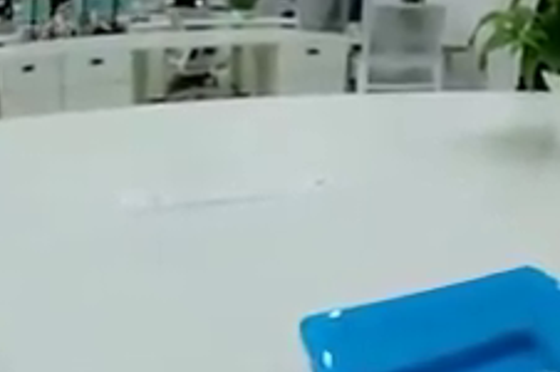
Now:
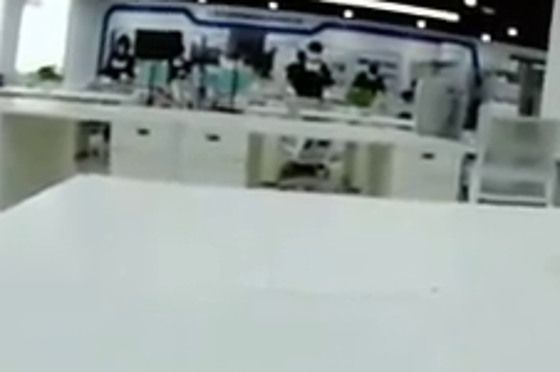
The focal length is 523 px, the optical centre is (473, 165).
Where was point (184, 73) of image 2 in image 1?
[65, 1]
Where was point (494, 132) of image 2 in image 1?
[379, 23]
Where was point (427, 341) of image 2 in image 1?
[316, 237]
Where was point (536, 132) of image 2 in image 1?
[422, 20]
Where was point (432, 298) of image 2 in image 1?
[319, 193]
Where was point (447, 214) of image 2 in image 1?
[336, 108]
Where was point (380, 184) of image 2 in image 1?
[267, 85]
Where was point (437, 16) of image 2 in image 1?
out of view
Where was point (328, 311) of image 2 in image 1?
[215, 219]
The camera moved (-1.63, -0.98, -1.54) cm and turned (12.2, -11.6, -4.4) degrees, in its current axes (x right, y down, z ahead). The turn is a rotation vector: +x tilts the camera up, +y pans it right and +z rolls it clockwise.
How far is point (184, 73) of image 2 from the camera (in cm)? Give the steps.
Match in image 1: (65, 1)
Lens distortion: too large to triangulate
Depth by eye: about 483.7 cm
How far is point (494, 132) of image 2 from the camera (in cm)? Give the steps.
Match in image 1: (379, 23)
Lens distortion: small
Without the rotation = (379, 23) rotated by (-12.2, 11.6, 4.4) degrees = (494, 137)
Parallax in y = 137 - 132 = 5 px, too small to triangulate
Depth by eye: about 300.2 cm
